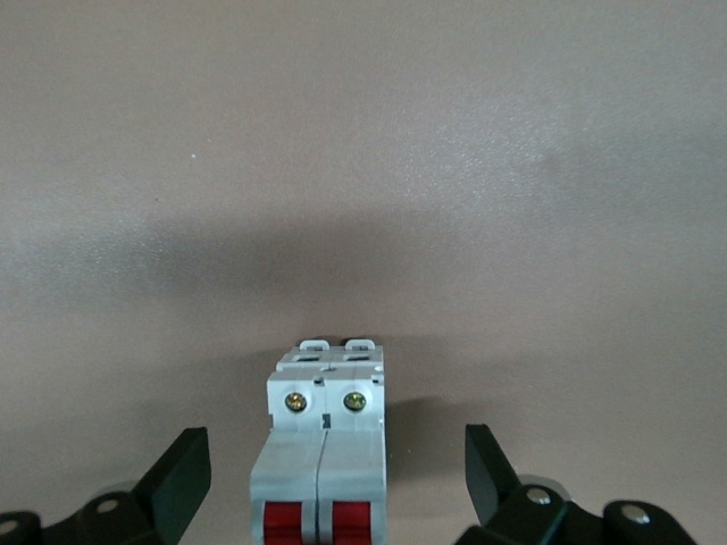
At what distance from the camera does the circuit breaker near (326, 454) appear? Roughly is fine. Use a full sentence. Looking through the camera, the circuit breaker near (326, 454) is about 12 cm away.
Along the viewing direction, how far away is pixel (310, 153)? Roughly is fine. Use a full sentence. The distance from the camera to pixel (310, 153) comes out to 16 cm.
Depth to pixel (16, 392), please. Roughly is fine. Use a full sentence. The camera sees pixel (16, 392) at a depth of 18 cm.
